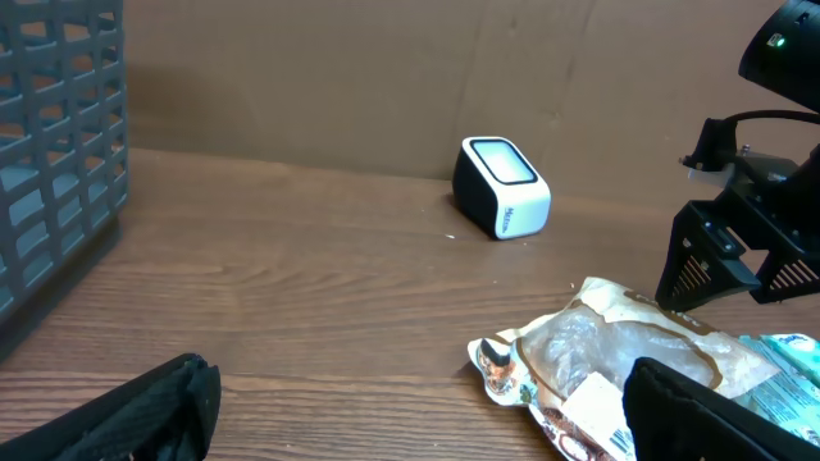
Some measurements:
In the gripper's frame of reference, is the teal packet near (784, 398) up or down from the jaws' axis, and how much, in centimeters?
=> down 18.5 cm
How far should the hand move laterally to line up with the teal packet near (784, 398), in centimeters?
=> right 29.0 cm
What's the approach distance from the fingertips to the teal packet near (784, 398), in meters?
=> 0.160 m
